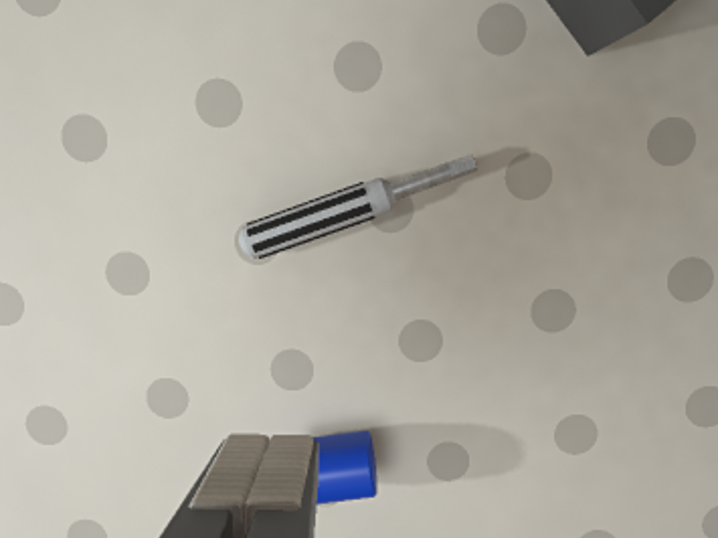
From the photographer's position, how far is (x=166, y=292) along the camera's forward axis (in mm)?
274

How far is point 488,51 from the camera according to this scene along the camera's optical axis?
25.7 cm

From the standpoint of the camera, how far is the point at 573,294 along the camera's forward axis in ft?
0.886

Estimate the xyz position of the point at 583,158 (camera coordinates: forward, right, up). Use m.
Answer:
(0.262, 0.090, 0.044)

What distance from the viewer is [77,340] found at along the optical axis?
0.278m

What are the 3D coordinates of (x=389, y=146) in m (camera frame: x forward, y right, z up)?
(0.263, 0.012, 0.049)

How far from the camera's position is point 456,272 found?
270mm

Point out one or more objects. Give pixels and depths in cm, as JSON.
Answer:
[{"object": "charger", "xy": [346, 468], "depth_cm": 25.2}, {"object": "screwdriver", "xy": [340, 209], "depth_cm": 25.3}]

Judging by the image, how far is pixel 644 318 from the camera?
0.889ft

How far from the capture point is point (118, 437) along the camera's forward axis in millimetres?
284

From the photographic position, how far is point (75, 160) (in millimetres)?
267
